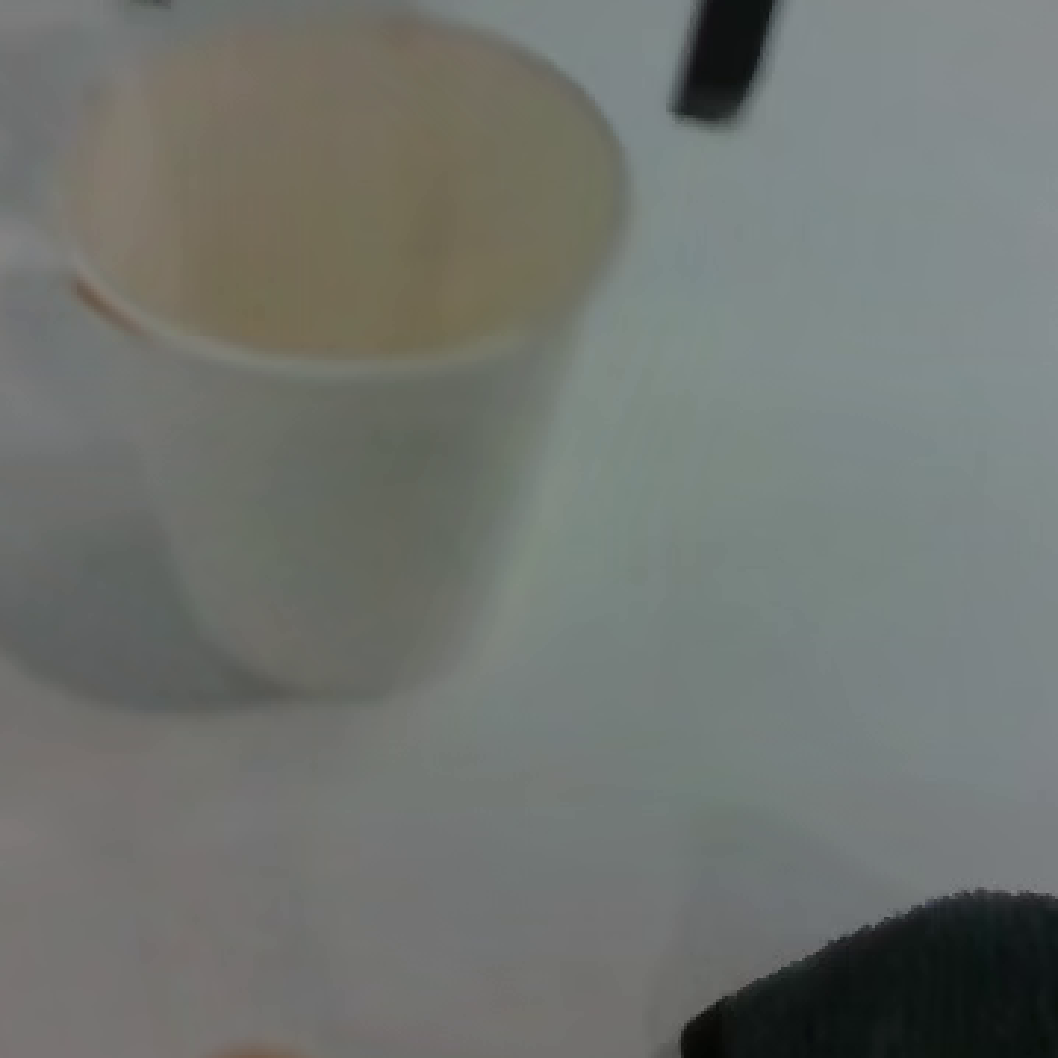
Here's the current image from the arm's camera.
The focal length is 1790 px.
length of the paper cup	4 inches.
the paper cup camera depth	10 inches.
